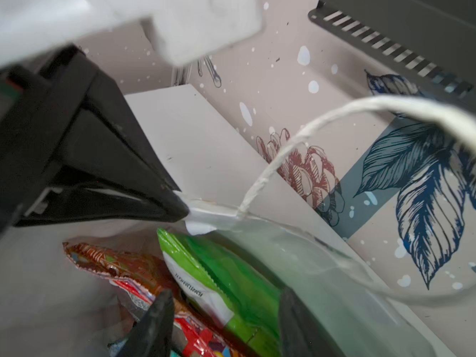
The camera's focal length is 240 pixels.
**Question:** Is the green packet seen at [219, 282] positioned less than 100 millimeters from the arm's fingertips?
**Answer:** Yep.

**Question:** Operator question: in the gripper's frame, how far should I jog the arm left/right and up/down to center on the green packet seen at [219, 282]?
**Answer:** Left: 6 millimeters and down: 58 millimeters.

